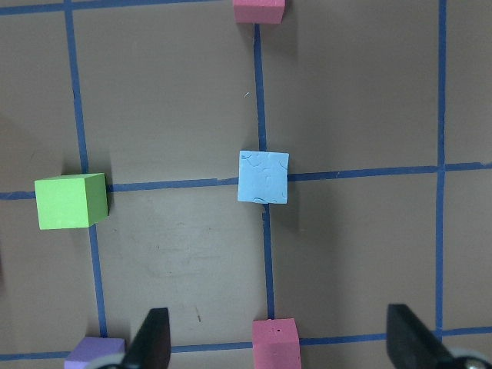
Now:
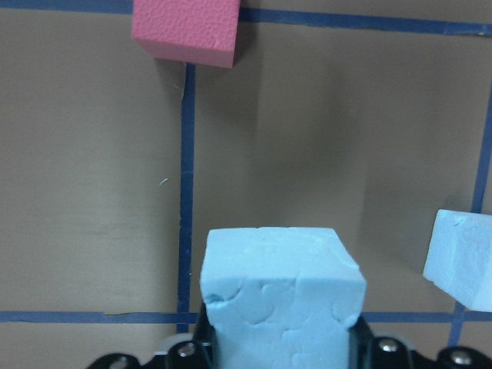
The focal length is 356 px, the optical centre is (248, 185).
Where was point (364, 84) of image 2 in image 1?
[359, 23]
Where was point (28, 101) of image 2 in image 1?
[169, 55]
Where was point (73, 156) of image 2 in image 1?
[194, 84]
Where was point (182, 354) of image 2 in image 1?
on the gripper
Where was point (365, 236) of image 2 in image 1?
[371, 117]
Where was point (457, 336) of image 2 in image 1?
[440, 180]
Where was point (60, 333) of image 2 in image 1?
[192, 193]
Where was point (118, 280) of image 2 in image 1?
[224, 158]
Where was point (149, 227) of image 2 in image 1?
[240, 123]
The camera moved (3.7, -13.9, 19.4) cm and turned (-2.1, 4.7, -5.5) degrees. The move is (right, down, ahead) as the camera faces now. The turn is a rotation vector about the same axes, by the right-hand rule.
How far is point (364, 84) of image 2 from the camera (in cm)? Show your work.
Match in image 1: (359, 23)
Lens distortion: small
With the camera's turn undone = (359, 23) rotated by (2.1, -4.7, 5.5) degrees = (345, 21)
Shift in y = 21 − 84 = -63 px
Pixels from centre = 21 − 185 = -164 px
Depth = (focal length × move down − pixels from centre × move ahead) ÷ shift = (356 × (-13.9) − (-164) × 19.4) ÷ (-63) = (-4948.4 − (-3181.6)) ÷ (-63) = -1766.8 ÷ (-63) = 28.0 cm
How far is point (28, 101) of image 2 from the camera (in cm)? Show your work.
Match in image 1: (169, 55)
Lens distortion: small
With the camera's turn undone = (169, 55) rotated by (2.1, -4.7, 5.5) degrees = (150, 28)
Shift in x = 150 − 28 = 122 px
Pixels from centre = 150 − 248 = -98 px
Depth = (focal length × move right − pixels from centre × move ahead) ÷ shift = (356 × 3.7 − (-98) × 19.4) ÷ 122 = (1317.2 − (-1901.2)) ÷ 122 = 3218.4 ÷ 122 = 26.4 cm
